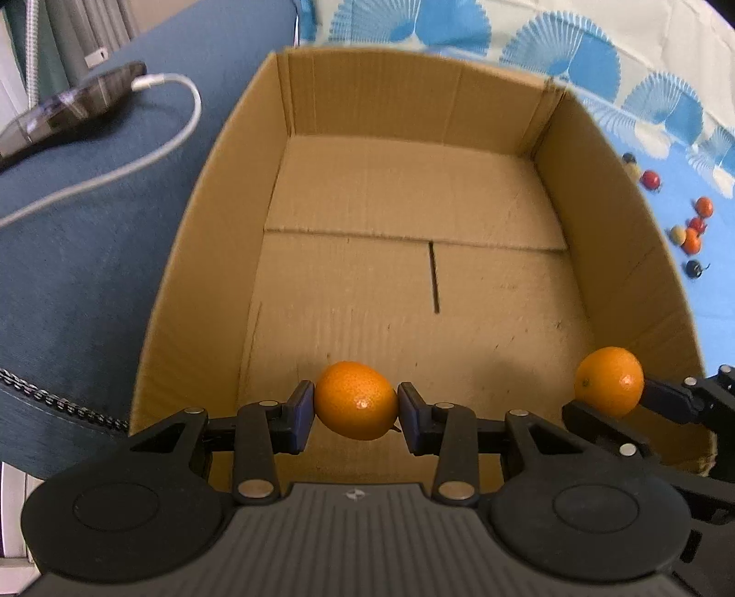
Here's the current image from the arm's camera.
Check whether the width of the round orange fruit located at column 356, row 401 is under 0.72 in. -> No
From where this photo was taken, how far away is the cardboard box located at column 435, row 222? -> 10.9 in
Guess how far the round orange fruit located at column 356, row 401 is from the lens. -> 5.1 in
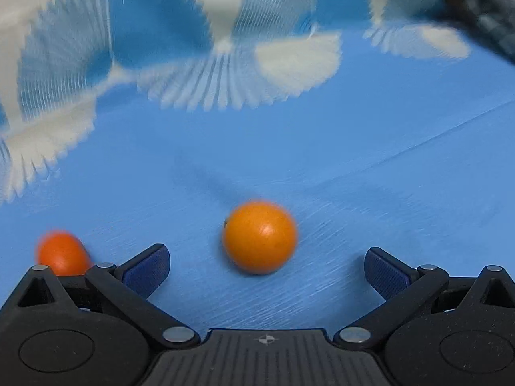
From where this photo was taken, how far away is the round orange fruit located at column 260, row 231? -> 5.7 in
